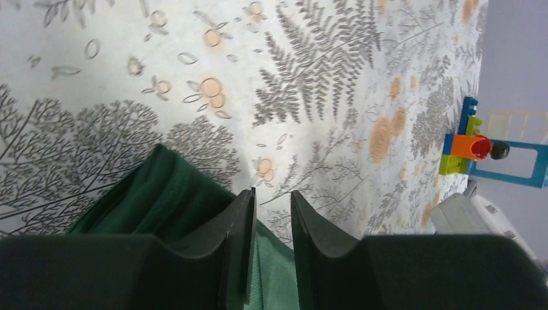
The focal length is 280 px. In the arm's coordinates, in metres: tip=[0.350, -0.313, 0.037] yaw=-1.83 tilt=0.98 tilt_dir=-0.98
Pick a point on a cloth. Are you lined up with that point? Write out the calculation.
Cloth: at (301, 93)
Where the gripper would land if lowered vertically: (243, 183)
Gap right in the image: about 0.050 m
Gap up in the image: about 0.054 m
Image right, in the arm's axes = (cos(yaw), sin(yaw)) = (cos(-1.83), sin(-1.83)) = (-0.256, -0.967)
Image up, in the arm's axes = (-sin(yaw), cos(yaw)) = (0.967, -0.256)
Move = gap right * image right + gap up * image up = 0.050 * (-0.256, -0.967) + 0.054 * (0.967, -0.256) = (0.039, -0.062) m
Target = tip + move = (0.350, -0.313) + (0.039, -0.062) = (0.389, -0.375) m
Length of the move = sqrt(0.039^2 + (-0.062)^2) = 0.073 m
Lined up (within 0.02 m)? 0.073 >= 0.02, so no
